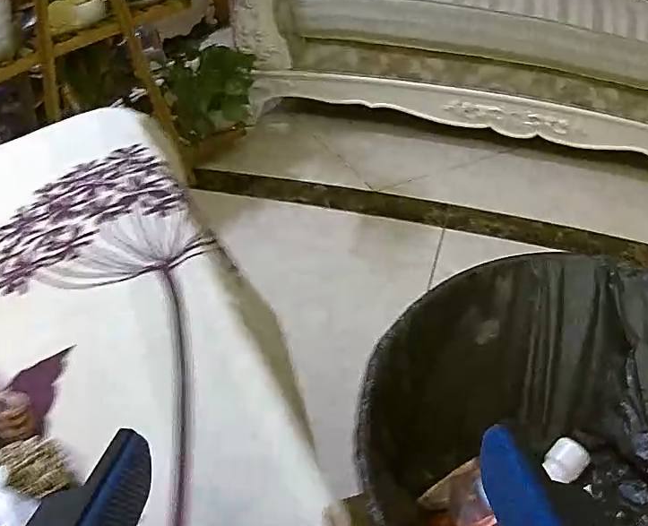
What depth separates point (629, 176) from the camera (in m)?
1.411

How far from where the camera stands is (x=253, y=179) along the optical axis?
1.443 m

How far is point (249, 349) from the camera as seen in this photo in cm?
19.4

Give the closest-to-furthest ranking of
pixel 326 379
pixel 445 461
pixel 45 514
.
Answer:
pixel 45 514, pixel 445 461, pixel 326 379

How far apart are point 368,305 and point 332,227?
0.260m

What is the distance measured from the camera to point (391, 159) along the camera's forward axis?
4.867 ft

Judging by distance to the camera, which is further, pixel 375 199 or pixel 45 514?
pixel 375 199

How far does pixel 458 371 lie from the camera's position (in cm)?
32.7

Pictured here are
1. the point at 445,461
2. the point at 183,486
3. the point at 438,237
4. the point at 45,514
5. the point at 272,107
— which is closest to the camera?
the point at 45,514

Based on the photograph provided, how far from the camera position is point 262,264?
1.185 meters

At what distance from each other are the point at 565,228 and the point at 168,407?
1254 millimetres

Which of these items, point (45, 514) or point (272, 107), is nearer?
point (45, 514)

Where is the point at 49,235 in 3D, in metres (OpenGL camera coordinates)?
(-0.138, 0.016, -0.253)

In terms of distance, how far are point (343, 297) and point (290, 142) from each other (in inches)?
25.69

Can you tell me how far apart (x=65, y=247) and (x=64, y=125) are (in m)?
0.153

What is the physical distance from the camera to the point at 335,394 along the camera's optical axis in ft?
3.025

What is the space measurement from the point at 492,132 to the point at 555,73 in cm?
31.9

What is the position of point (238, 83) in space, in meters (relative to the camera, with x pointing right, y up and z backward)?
(-0.219, 0.468, -1.369)

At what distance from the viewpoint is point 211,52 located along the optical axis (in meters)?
1.391

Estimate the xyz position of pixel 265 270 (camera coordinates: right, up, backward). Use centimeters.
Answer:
(-12.4, -1.5, -117.3)

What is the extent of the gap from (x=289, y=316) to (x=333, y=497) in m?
0.921

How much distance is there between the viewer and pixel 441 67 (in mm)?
1394

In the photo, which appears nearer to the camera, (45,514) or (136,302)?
(45,514)
